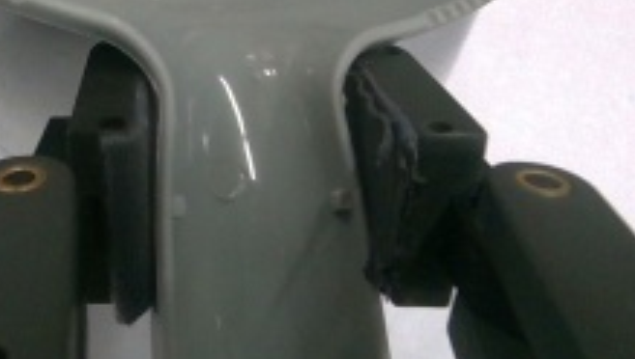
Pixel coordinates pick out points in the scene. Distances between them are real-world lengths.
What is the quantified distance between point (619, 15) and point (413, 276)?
124 mm

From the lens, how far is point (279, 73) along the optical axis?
0.09m

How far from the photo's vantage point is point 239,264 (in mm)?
82

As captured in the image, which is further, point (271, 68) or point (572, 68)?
point (572, 68)

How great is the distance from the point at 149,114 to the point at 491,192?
0.140ft

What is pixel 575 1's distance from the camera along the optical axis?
0.17 meters

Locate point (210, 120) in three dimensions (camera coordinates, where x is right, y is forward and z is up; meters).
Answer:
(-0.015, 0.086, 0.008)

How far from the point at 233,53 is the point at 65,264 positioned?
4.4 centimetres

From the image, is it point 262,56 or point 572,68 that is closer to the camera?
point 262,56

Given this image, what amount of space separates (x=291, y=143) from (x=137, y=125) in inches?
0.90

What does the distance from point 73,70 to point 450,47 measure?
84 mm

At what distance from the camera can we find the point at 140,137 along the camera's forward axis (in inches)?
2.87

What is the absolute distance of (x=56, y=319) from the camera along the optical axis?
51 millimetres

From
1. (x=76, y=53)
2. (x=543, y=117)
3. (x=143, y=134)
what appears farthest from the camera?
(x=543, y=117)

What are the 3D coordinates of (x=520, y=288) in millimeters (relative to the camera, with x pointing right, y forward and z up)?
(20, 68, -11)

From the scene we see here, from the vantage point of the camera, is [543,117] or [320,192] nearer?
[320,192]

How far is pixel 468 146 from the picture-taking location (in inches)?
3.01

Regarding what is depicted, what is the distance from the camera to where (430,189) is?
0.08 meters

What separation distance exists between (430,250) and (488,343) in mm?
13

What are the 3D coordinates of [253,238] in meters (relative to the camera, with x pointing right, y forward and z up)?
(-0.009, 0.083, -0.008)

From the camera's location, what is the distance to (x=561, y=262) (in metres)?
0.07

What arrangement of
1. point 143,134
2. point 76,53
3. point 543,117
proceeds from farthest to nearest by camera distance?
1. point 543,117
2. point 76,53
3. point 143,134

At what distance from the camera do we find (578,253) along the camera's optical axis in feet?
0.22
